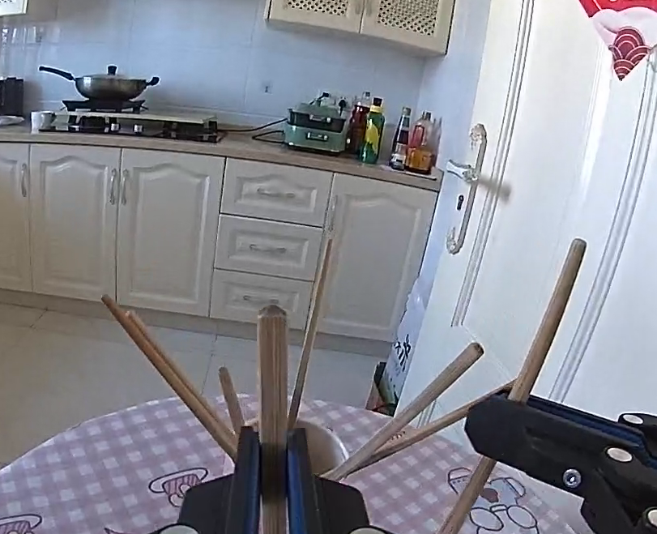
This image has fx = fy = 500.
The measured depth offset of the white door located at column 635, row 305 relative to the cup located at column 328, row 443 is 0.19 m.
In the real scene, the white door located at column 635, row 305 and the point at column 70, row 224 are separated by 1.91 m, point to point.
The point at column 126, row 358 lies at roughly 1.72 m from the camera.
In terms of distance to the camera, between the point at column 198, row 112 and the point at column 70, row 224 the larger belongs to the point at column 198, row 112.
